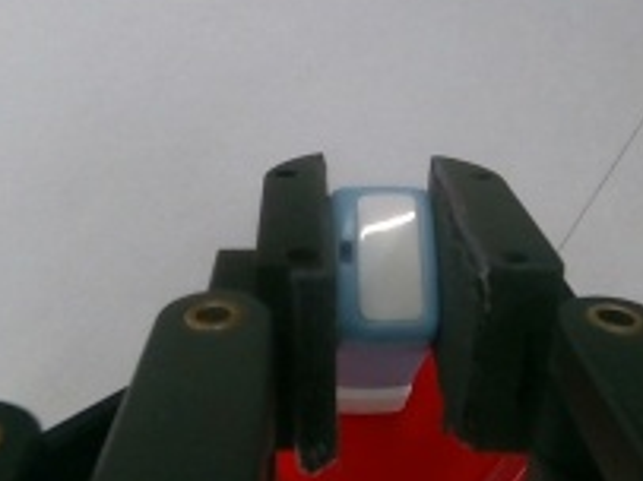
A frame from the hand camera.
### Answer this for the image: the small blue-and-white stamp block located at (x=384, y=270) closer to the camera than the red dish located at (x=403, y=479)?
yes

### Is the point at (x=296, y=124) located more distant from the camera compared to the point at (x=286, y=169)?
yes

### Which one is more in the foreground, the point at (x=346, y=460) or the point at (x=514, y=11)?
the point at (x=346, y=460)

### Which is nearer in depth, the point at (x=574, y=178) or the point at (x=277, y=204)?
the point at (x=277, y=204)

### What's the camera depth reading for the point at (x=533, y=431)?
roughly 87 mm

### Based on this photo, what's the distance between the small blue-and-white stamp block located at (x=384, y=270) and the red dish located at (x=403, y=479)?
roughly 55 mm

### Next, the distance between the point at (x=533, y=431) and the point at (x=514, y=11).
roughly 160 mm

